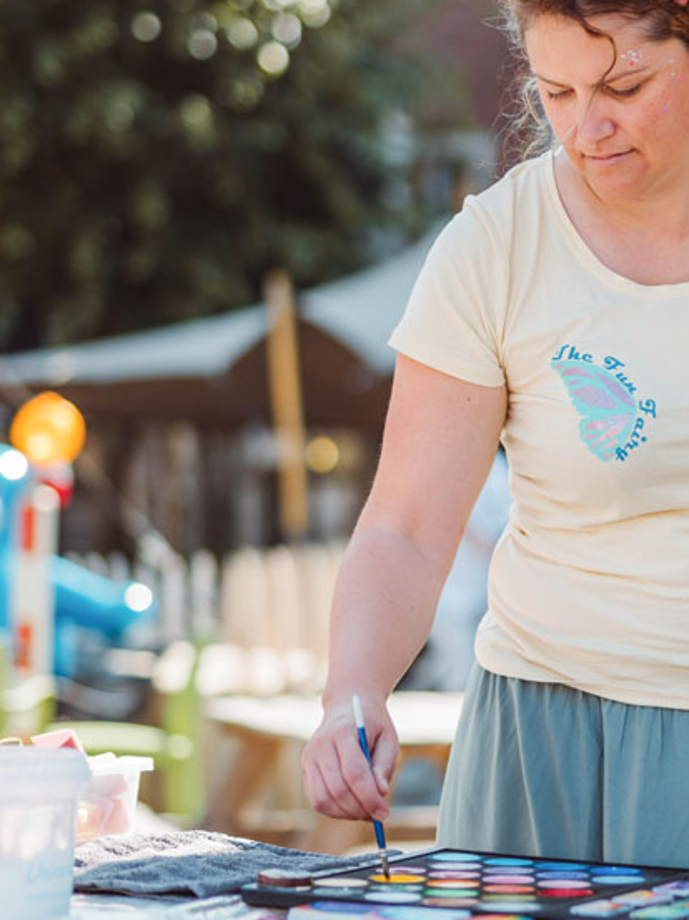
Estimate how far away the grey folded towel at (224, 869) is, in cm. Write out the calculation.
Endpoints: (74, 863), (343, 863)
True size: about 23.6 cm
Size in the image = 343 - 74 = 269 px
Focal length: about 1990 px
Distance from the camera = focal length * true size / size in the image = 1990 * 23.6 / 269 = 174.6 cm
